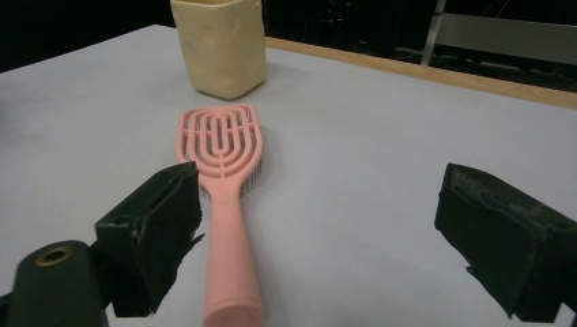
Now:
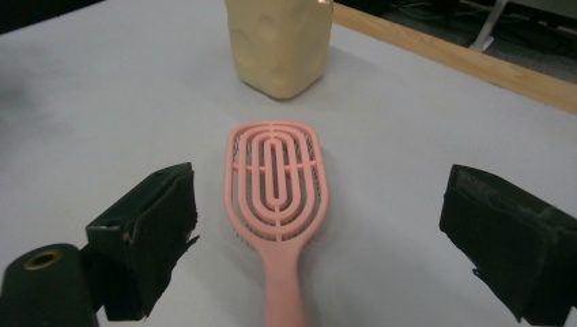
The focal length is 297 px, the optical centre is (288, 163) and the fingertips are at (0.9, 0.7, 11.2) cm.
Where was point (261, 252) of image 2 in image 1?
[209, 187]
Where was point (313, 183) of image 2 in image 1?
[251, 136]
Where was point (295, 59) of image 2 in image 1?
[236, 60]
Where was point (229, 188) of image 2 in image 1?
[181, 148]
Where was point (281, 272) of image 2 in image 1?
[224, 197]
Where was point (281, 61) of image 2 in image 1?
[223, 62]
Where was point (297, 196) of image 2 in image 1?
[237, 146]
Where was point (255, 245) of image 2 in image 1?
[203, 183]
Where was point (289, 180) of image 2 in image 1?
[231, 137]
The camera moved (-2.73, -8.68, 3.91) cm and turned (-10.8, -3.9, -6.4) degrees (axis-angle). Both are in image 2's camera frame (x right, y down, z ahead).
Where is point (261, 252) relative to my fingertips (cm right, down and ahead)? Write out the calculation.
Match in image 1: (209, 187)
Lens distortion: small
With the camera's turn undone = (209, 187) rotated by (10.8, 3.9, 6.4) degrees = (231, 123)
Shift in y = 123 - 252 = -129 px
Pixels from centre = 123 - 163 = -40 px
Depth = (focal length · move down - pixels from centre · move ahead) / shift = (297 · (-8.68) - (-40) · 3.91) / (-129) = (-2577.96 - (-156.4)) / (-129) = -2421.56 / (-129) = 18.8 cm
Right of the camera = (x - centre x) · depth / focal length = (261 - 288) · 18.8 / 297 = -1.7 cm
Down from the camera = (y - centre y) · depth / focal length = (252 - 163) · 18.8 / 297 = 5.6 cm
From the fingertips = (right, down, depth) - fingertips = (-1.7, 5.6, 18.8) - (0.9, 0.7, 11.2) = (-2.6, 4.9, 7.6) cm
Is that point where the fingertips would close? no
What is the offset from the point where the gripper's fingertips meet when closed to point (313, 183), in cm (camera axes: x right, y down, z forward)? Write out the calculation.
Match in image 1: (251, 136)
Lens distortion: small
With the camera's turn undone = (251, 136) rotated by (10.8, 3.9, 6.4) degrees = (277, 75)
Shift in y = 75 - 183 = -108 px
Pixels from centre = 75 - 163 = -88 px
Depth = (focal length · move down - pixels from centre · move ahead) / shift = (297 · (-8.68) - (-88) · 3.91) / (-108) = (-2577.96 - (-344.08)) / (-108) = -2233.88 / (-108) = 20.7 cm
Right of the camera = (x - centre x) · depth / focal length = (313 - 288) · 20.7 / 297 = 1.7 cm
Down from the camera = (y - centre y) · depth / focal length = (183 - 163) · 20.7 / 297 = 1.4 cm
From the fingertips = (right, down, depth) - fingertips = (1.7, 1.4, 20.7) - (0.9, 0.7, 11.2) = (0.8, 0.7, 9.5) cm
Is that point where the fingertips would close? no
